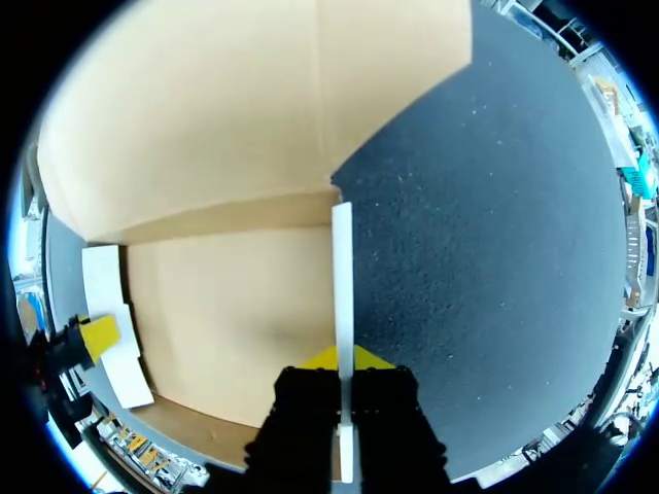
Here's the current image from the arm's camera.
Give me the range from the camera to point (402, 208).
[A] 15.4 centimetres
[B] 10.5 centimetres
B
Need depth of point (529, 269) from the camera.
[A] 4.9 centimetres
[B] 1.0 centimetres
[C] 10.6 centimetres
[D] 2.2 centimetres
C
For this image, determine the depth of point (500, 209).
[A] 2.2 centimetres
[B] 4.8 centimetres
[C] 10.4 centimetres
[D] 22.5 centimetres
C
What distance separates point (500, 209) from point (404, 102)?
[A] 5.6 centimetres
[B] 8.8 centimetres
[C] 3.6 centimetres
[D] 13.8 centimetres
B
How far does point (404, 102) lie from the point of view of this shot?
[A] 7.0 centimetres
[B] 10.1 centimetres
B
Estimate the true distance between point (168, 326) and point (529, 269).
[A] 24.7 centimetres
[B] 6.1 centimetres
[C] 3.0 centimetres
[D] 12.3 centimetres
A
